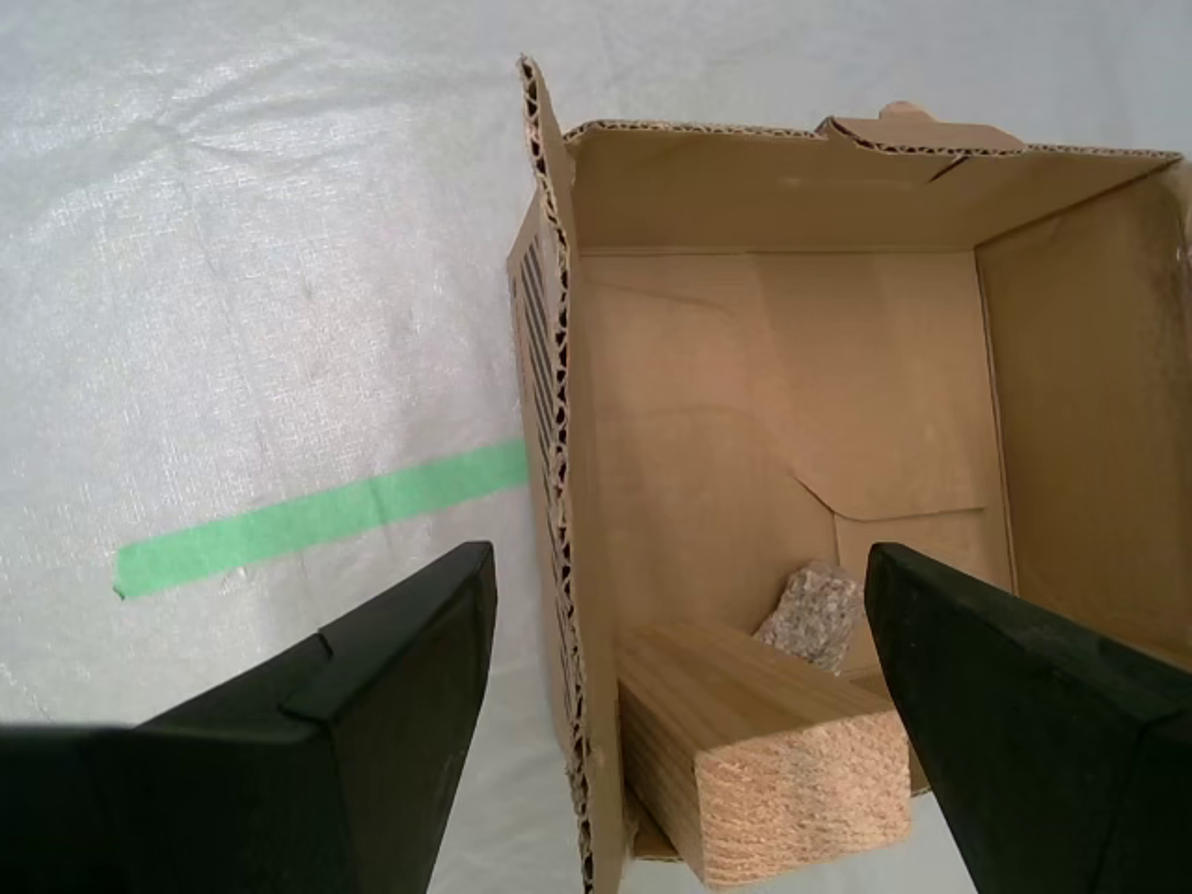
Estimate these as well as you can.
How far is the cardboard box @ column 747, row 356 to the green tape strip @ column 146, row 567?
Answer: Roughly 24.8cm
